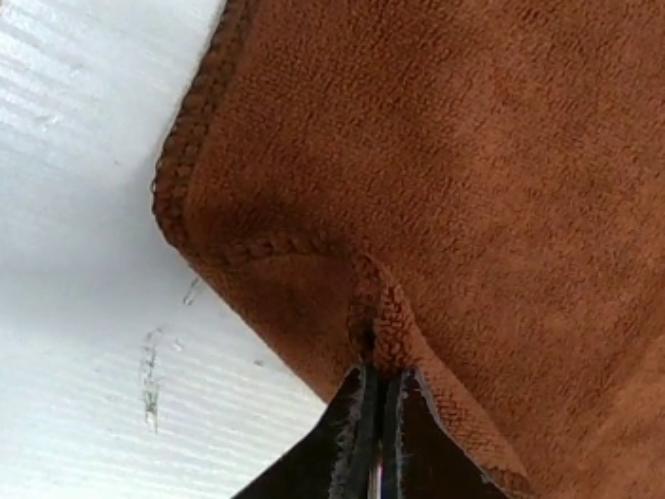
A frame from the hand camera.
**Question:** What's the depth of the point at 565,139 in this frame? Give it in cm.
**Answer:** 17.3 cm

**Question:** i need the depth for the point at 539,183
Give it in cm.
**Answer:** 17.6 cm

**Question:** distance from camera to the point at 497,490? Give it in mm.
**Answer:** 83 mm

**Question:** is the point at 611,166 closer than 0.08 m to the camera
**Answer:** no

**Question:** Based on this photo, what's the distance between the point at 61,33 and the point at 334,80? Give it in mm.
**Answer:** 51 mm

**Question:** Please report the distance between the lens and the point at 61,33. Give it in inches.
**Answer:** 5.5 in

